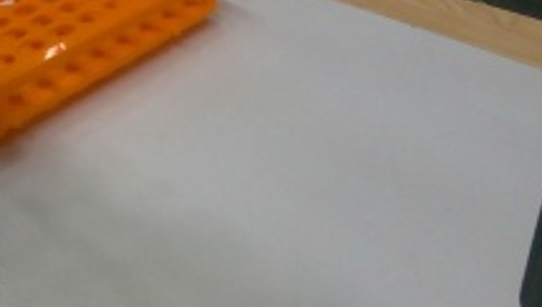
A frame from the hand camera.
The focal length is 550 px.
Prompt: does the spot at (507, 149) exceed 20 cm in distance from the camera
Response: Yes.

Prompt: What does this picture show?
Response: A bright orange plastic object with rows of holes sits at the upper left of a mostly empty pale surface, with a strip of light wood at the top and a dark edge at the right.

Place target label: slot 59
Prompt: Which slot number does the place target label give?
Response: The label gives slot 59.

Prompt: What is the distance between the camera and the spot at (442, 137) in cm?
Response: 33.8 cm.

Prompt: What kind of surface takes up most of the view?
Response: Most of the view is a plain, pale grey-white surface.

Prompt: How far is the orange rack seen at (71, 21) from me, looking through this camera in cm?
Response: 34.9 cm.

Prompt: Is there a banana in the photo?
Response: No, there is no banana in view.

